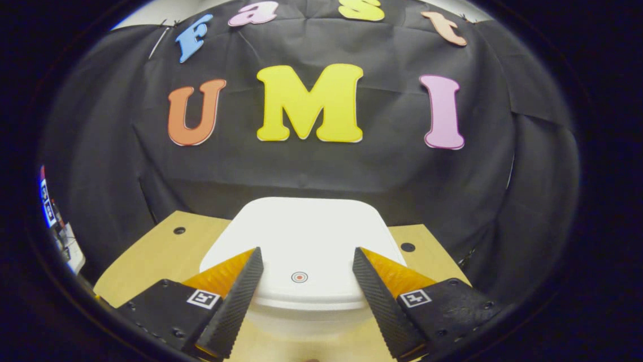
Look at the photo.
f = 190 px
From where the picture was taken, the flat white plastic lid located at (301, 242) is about 19.0 cm away.
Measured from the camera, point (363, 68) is 46.8 cm away.
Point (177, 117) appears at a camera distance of 52.9 cm.
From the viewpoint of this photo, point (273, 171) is 59.8 cm away.
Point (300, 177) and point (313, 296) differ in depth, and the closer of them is point (313, 296).
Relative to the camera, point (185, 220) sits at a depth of 61.1 cm.
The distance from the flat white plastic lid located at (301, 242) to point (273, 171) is 44.6 cm.
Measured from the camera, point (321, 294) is 12.5 cm away.
